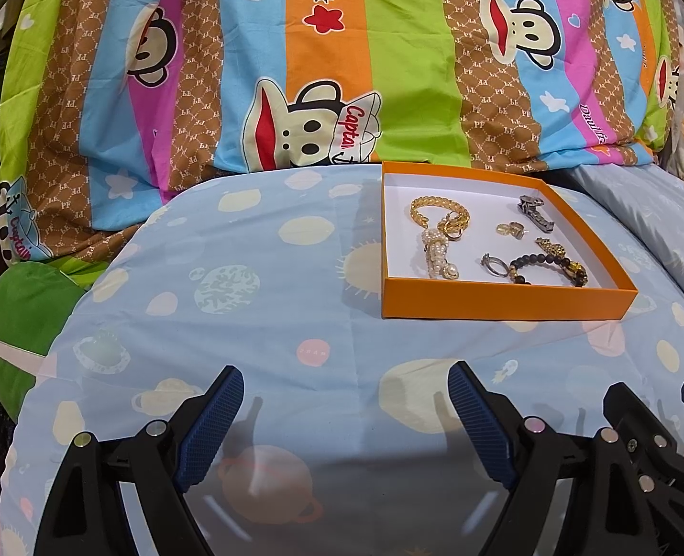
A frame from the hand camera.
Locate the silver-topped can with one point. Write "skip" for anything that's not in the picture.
skip
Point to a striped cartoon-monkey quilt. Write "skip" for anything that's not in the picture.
(344, 70)
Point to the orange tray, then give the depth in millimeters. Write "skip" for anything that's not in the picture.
(501, 303), 160 millimeters
